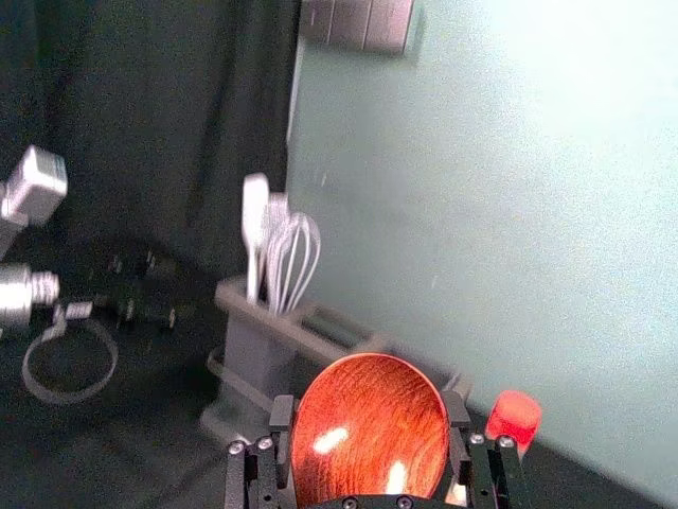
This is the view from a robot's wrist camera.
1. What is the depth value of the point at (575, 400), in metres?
0.758 metres.
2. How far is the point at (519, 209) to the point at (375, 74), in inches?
15.6 inches.
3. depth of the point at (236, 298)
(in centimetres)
37.5 centimetres.
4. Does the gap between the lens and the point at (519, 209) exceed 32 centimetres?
Yes.
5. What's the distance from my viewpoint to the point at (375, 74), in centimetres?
85.7 centimetres.
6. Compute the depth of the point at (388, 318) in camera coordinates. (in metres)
0.943 metres.
